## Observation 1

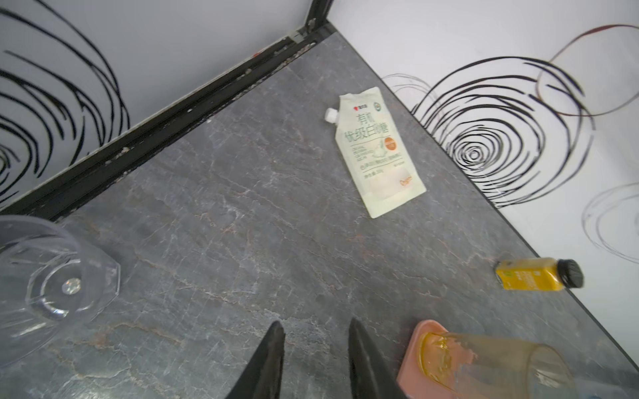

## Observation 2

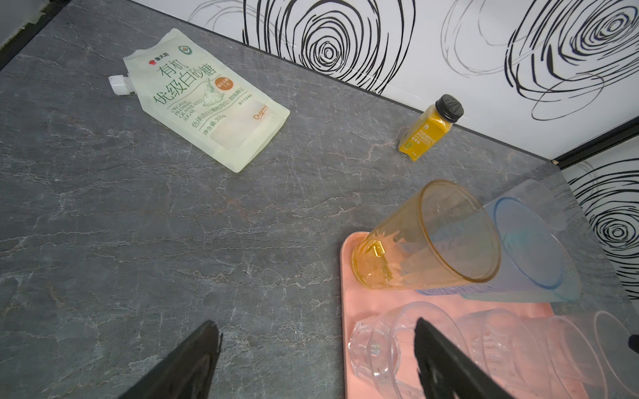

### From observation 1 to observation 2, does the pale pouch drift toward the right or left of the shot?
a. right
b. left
b. left

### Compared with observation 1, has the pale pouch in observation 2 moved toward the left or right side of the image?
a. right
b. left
b. left

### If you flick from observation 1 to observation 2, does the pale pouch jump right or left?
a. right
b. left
b. left

